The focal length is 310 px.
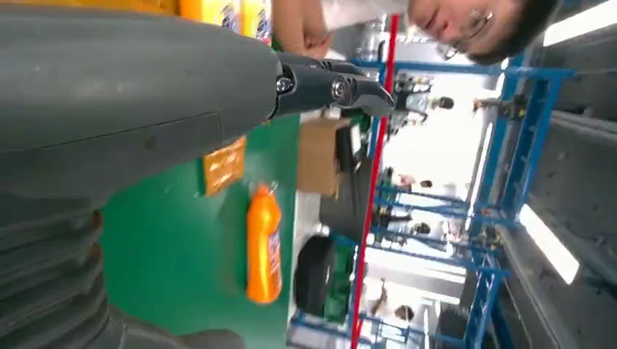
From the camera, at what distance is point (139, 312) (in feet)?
1.409

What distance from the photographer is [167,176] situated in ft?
1.457
